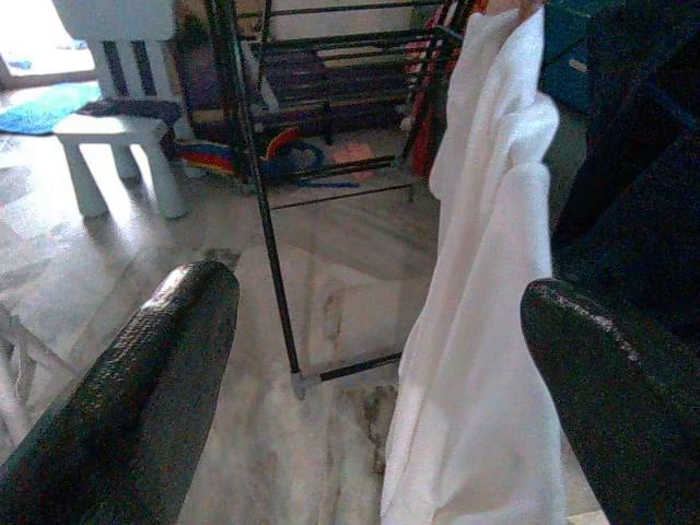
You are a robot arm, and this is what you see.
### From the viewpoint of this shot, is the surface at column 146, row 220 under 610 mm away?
no

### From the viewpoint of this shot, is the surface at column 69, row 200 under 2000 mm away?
yes

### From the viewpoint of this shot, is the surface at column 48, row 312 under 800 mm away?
no

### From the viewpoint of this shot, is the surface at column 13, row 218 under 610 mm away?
no

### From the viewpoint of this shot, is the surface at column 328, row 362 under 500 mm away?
no

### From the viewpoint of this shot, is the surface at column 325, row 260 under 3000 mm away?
yes

